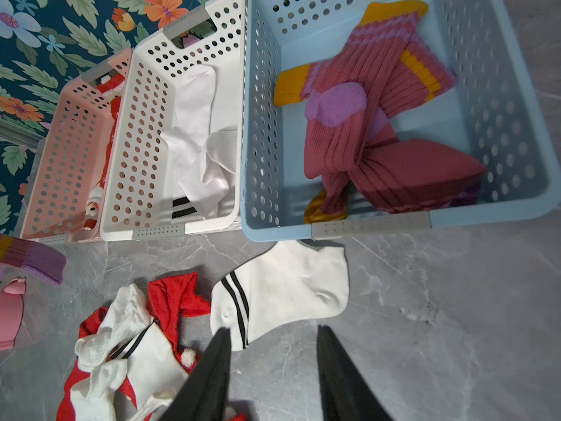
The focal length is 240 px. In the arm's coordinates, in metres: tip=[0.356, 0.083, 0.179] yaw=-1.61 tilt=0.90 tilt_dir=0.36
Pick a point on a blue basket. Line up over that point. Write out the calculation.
Blue basket: pixel (546, 183)
Going straight down, the gripper lands at: (340, 313)
Offset right in the image ≈ 0.137 m
Offset up in the image ≈ 0.073 m
Image right, in the arm's axes = (cos(yaw), sin(yaw)) = (cos(-1.61), sin(-1.61)) = (-0.039, -0.999)
Image up, in the arm's axes = (-sin(yaw), cos(yaw)) = (0.999, -0.039)
Move = offset right * image right + offset up * image up = 0.137 * (-0.039, -0.999) + 0.073 * (0.999, -0.039) = (0.068, -0.140) m
Target = tip + move = (0.356, 0.083) + (0.068, -0.140) = (0.424, -0.057) m
Distance to move = sqrt(0.068^2 + (-0.140)^2) = 0.156 m
Lined up before moving (within 0.02 m)? 0.156 >= 0.02, so no
